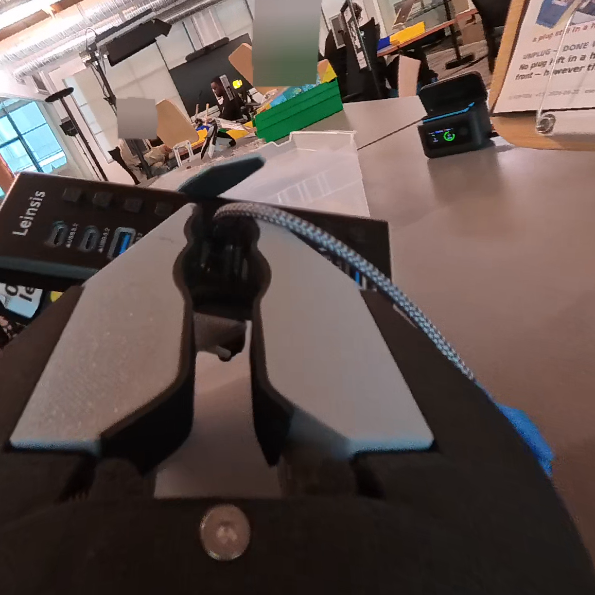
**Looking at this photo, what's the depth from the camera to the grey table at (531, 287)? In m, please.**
0.303 meters

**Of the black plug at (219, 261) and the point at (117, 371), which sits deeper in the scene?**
the black plug at (219, 261)

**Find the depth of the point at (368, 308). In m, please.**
0.095 meters

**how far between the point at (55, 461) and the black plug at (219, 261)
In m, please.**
0.106 meters

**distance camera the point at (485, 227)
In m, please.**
0.389 meters

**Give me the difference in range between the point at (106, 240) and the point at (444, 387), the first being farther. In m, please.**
0.069 meters

